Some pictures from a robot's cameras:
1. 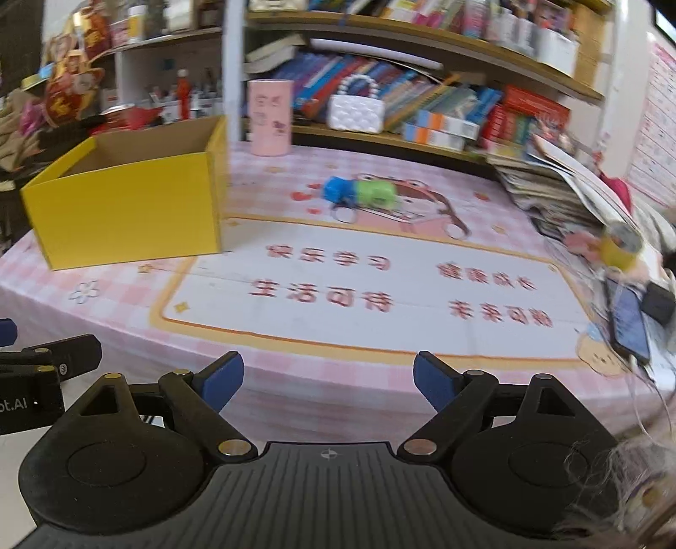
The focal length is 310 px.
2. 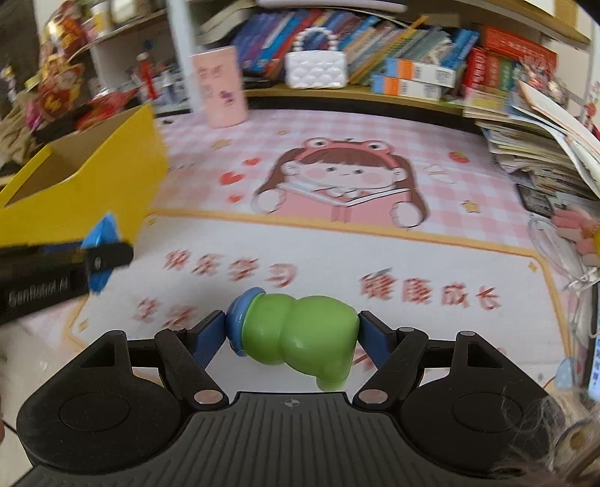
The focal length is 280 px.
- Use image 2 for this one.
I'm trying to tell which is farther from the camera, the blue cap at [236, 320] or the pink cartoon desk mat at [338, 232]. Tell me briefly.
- The pink cartoon desk mat is further away.
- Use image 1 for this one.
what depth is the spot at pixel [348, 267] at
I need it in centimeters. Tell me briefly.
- About 33.4 centimetres from the camera.
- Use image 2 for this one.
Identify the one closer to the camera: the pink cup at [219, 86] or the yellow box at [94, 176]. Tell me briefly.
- The yellow box is closer to the camera.
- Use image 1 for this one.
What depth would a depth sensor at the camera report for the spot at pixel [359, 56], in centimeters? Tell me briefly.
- About 60.9 centimetres.
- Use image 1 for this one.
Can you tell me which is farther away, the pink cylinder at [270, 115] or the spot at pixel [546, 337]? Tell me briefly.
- The farther one is the pink cylinder at [270, 115].
